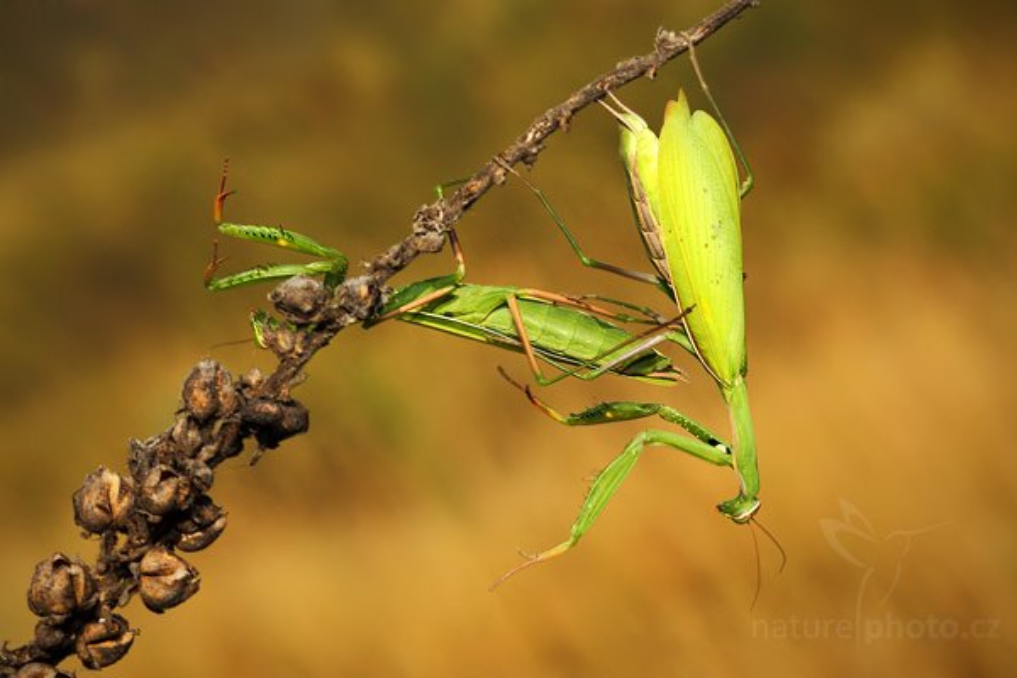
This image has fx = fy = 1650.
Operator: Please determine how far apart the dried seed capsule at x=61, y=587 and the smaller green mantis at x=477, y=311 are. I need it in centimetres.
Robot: 8.6 cm
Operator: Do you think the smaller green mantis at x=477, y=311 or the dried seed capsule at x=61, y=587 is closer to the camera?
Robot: the dried seed capsule
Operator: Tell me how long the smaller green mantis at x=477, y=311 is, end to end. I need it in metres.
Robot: 0.071 m
